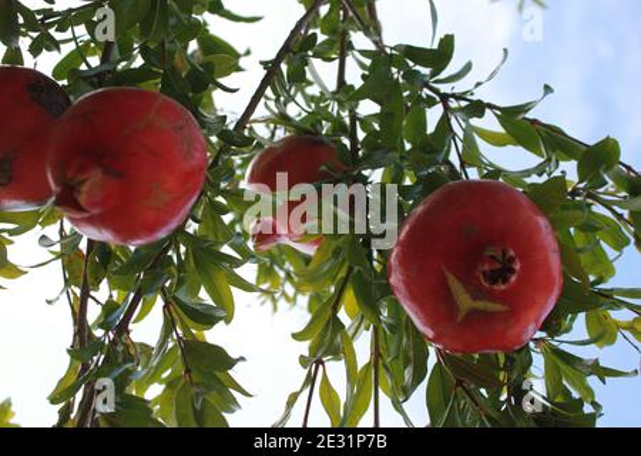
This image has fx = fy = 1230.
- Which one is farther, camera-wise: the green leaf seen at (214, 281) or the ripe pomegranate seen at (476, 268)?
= green leaf
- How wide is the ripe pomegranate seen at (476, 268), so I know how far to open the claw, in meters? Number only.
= 0.087
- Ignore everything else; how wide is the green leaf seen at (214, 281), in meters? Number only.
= 0.015
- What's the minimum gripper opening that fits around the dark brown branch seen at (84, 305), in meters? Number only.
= 0.005
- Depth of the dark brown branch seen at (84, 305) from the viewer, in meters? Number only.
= 0.747
